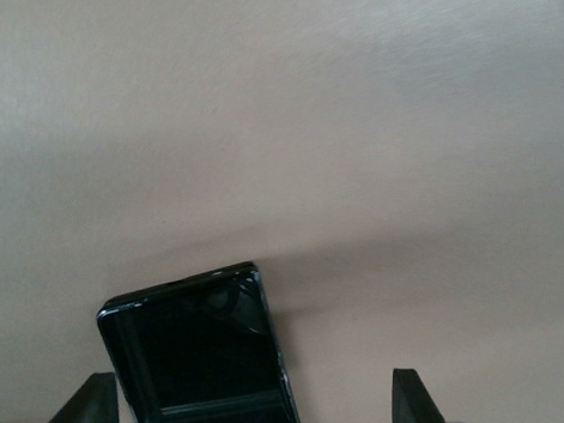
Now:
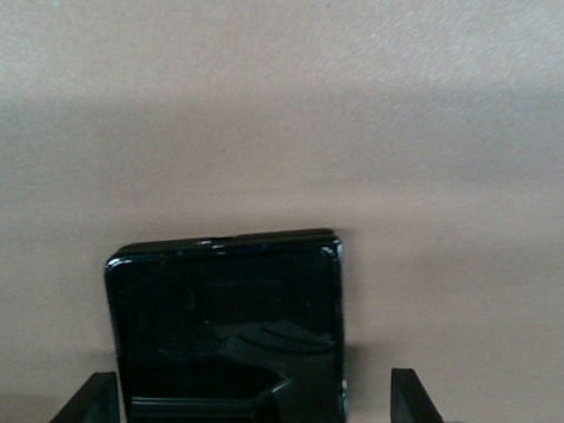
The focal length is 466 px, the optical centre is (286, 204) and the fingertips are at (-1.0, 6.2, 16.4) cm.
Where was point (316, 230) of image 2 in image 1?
[242, 264]
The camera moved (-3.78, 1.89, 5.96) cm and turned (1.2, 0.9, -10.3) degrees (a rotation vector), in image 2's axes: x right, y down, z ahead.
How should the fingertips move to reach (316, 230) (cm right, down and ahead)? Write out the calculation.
Same point in image 1: (242, 264)
Lens distortion: small
Corrected for the turn = (242, 264) rotated by (-1.2, -0.9, 10.3) degrees = (224, 264)
Disparity in x = 224 - 316 = -92 px
Pixels from centre = 224 - 286 = -62 px
Depth = (focal length × move right - pixels from centre × move ahead) / disparity = (466 × (-3.78) - (-62) × 5.96) / (-92) = (-1761.48 - (-369.52)) / (-92) = -1391.96 / (-92) = 15.1 cm
Right of the camera = (x - centre x) × depth / focal length = (316 - 286) × 15.1 / 466 = 1.0 cm
Down from the camera = (y - centre y) × depth / focal length = (230 - 204) × 15.1 / 466 = 0.8 cm
Offset = (right, down, depth) - fingertips = (1.0, 0.8, 15.1) - (-1.0, 6.2, 16.4) = (2.0, -5.4, -1.3) cm
Between the fingers? no
